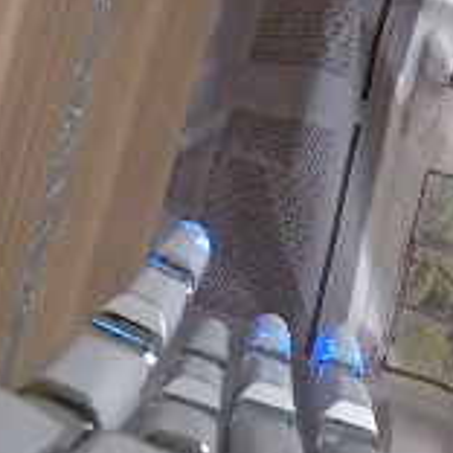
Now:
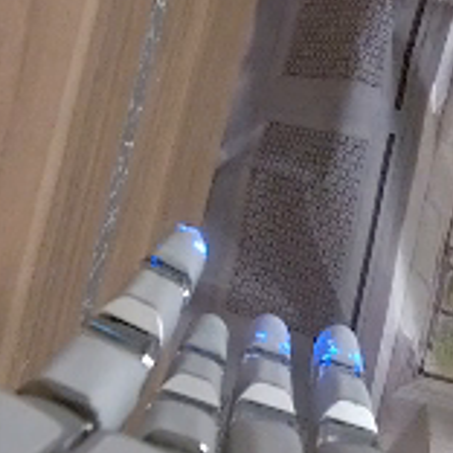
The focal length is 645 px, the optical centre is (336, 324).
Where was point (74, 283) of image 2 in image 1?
[12, 251]
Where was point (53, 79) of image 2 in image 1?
out of view
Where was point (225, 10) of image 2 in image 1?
out of view
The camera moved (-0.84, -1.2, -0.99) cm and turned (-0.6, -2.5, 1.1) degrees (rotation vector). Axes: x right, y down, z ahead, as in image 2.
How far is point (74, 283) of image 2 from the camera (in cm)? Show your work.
Same point in image 1: (12, 251)
Lens distortion: small, but non-square pixels can throw off triangulation
Estimated depth ≈ 29.7 cm
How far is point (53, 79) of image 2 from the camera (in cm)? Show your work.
Same point in image 1: out of view, so can't triangulate
Estimated depth ≈ 22.6 cm
